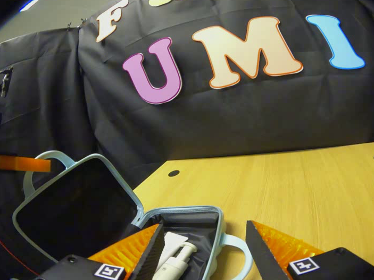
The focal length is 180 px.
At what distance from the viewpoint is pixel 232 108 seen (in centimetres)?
66.0

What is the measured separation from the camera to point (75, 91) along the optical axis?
0.826m

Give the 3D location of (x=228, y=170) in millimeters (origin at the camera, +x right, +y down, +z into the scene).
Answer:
(166, 135, 646)

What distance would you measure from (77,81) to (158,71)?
1.877 feet

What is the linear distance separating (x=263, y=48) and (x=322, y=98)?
319 millimetres

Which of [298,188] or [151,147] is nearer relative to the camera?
[298,188]

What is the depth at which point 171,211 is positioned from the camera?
404 mm

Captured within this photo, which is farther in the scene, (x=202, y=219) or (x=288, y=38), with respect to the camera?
(x=288, y=38)

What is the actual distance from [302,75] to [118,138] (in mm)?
997

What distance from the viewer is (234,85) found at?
620 millimetres

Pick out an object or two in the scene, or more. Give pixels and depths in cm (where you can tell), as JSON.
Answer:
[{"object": "lid", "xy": [79, 208]}, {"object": "bottle", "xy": [171, 272], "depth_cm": 23.3}]

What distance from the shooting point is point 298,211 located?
1.084ft

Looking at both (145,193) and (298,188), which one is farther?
(145,193)

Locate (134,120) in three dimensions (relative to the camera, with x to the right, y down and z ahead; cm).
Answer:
(-27.4, -11.7, 86.1)

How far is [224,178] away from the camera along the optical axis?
60.5 cm

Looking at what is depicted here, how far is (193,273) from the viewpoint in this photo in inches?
9.52

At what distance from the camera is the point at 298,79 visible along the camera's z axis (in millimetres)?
511

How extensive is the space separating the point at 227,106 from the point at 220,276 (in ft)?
2.125
